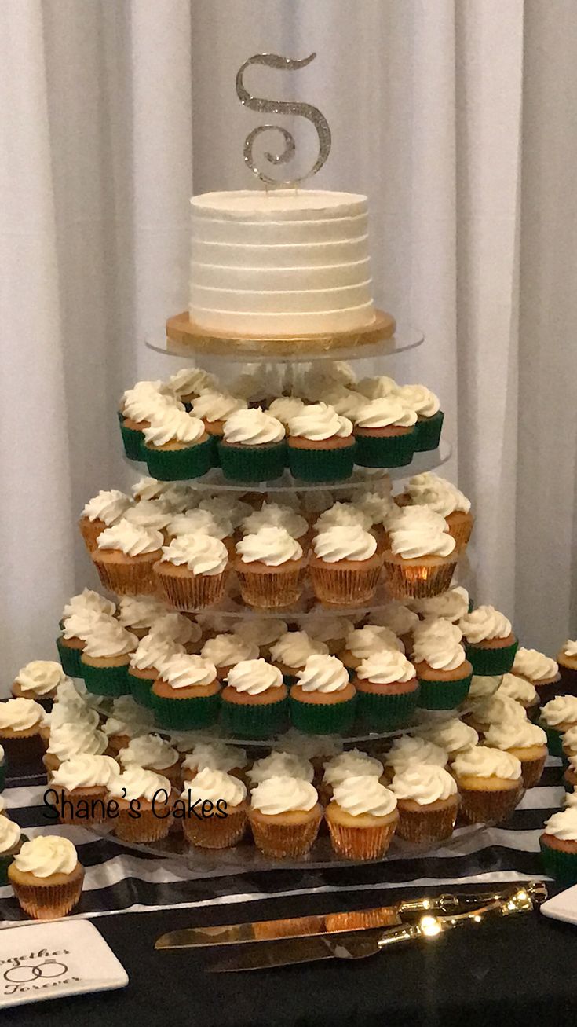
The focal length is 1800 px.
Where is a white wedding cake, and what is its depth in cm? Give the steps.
Pixel: (279, 263)
Edges: (191, 259), (370, 265)
Apparent size = √((370 - 191)² + (265 - 259)²) = 179 px
True size ≈ 16.7 cm
Distance from the camera = focal length × true size / apparent size = 1800 × 16.7 / 179 = 167.9 cm
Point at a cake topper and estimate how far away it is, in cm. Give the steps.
Pixel: (281, 110)
Edges: (266, 53), (296, 185)
Apparent size = √((296 - 266)² + (185 - 53)²) = 135 px
True size ≈ 13.2 cm
Distance from the camera = focal length × true size / apparent size = 1800 × 13.2 / 135 = 176.0 cm
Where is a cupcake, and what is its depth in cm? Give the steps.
Pixel: (440, 665)
Edges: (436, 619), (446, 709)
Apparent size = √((446 - 436)² + (709 - 619)²) = 91 px
True size ≈ 8.6 cm
Distance from the camera = focal length × true size / apparent size = 1800 × 8.6 / 91 = 170.1 cm
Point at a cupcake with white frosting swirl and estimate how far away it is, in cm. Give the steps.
Pixel: (320, 444)
Edges: (313, 404), (327, 481)
Apparent size = √((327 - 313)² + (481 - 404)²) = 78 px
True size ≈ 7.2 cm
Distance from the camera = focal length × true size / apparent size = 1800 × 7.2 / 78 = 166.2 cm
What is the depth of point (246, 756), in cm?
175.4
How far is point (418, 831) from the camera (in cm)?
170.5
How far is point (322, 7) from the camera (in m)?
2.13
